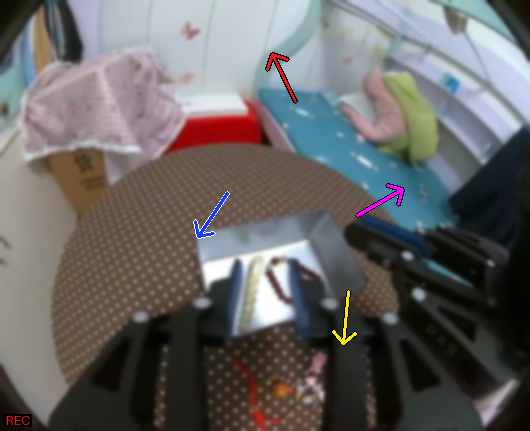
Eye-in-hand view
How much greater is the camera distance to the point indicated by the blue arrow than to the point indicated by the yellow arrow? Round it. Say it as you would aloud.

Twelve centimetres

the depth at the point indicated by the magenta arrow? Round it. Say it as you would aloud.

Eighty-nine centimetres

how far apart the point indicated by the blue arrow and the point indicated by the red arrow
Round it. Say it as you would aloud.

One hundred forty-six centimetres

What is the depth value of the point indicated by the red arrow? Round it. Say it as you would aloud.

One hundred nine centimetres

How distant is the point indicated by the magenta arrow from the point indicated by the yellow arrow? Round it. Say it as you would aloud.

One hundred ten centimetres

